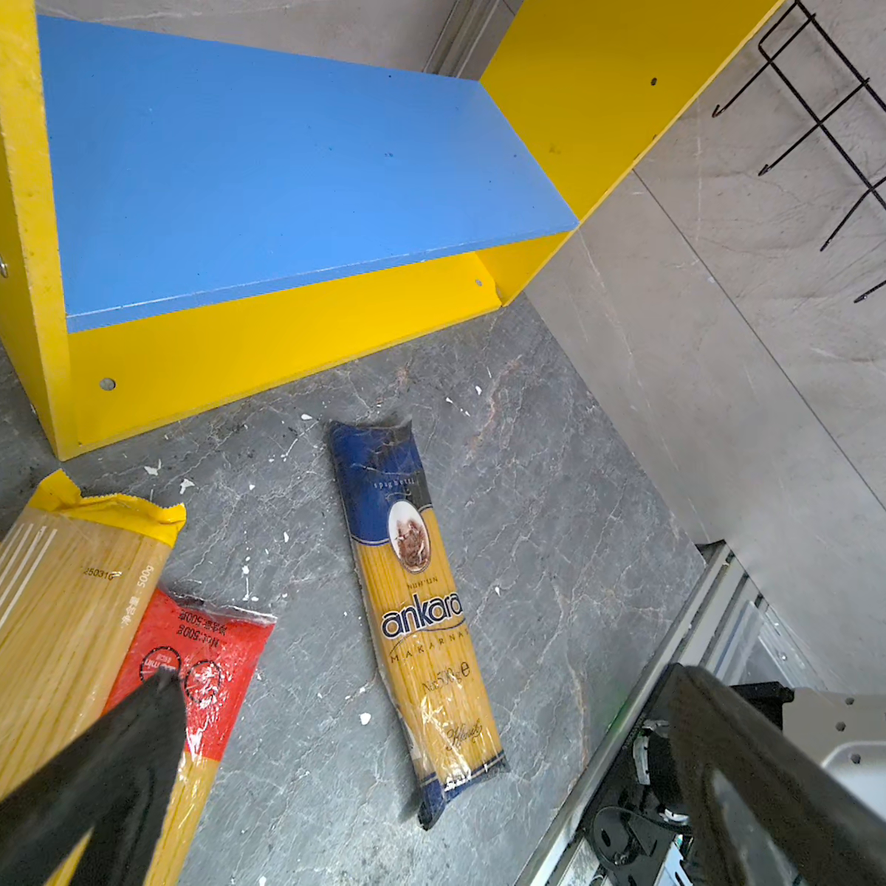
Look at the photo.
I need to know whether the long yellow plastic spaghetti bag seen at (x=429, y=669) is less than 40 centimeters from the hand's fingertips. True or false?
True.

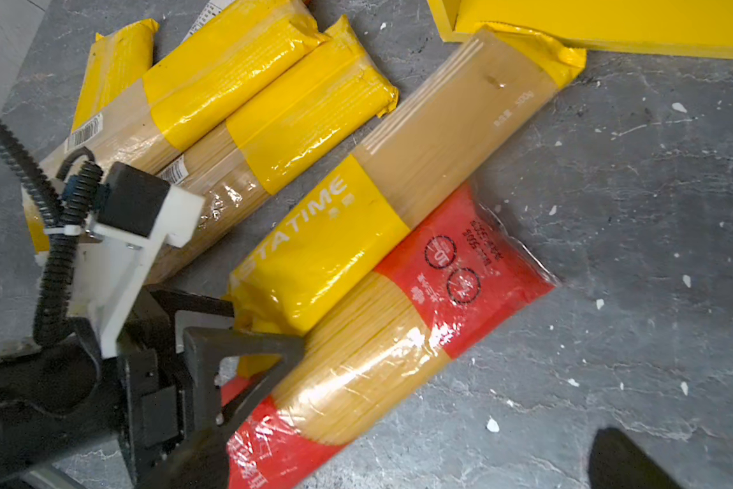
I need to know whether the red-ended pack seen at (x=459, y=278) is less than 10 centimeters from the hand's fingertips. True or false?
False.

